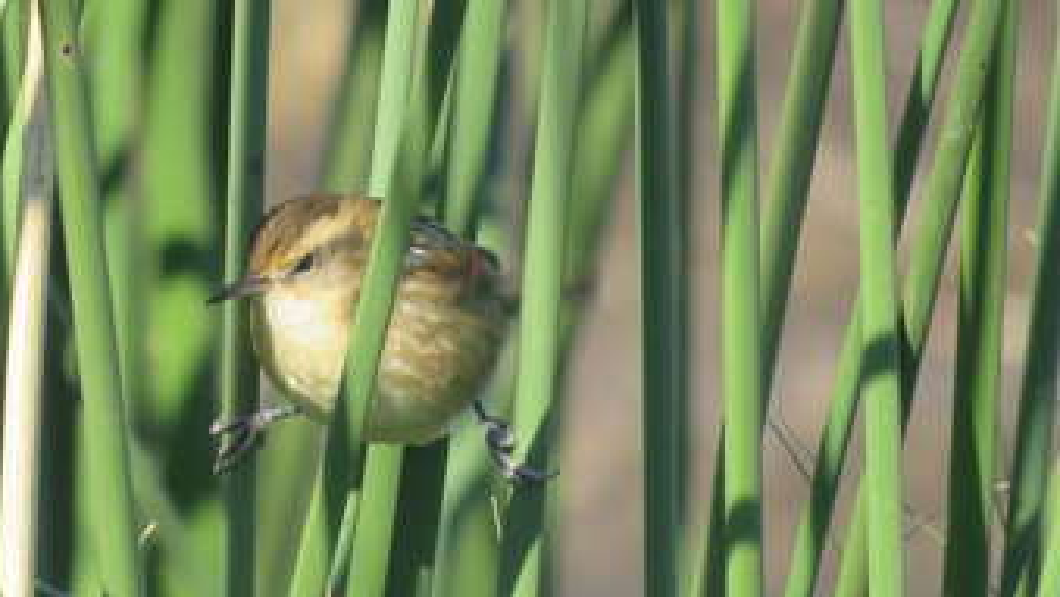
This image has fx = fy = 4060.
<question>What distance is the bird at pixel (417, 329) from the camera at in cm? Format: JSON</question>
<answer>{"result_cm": 81.4}</answer>
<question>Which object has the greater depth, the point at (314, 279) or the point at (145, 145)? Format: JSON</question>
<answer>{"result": "point at (314, 279)"}</answer>
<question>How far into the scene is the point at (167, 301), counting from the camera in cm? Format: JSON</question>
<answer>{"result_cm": 72.2}</answer>
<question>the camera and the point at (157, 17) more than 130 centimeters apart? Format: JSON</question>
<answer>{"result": false}</answer>
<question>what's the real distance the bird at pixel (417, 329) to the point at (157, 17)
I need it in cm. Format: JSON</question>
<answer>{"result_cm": 13.1}</answer>
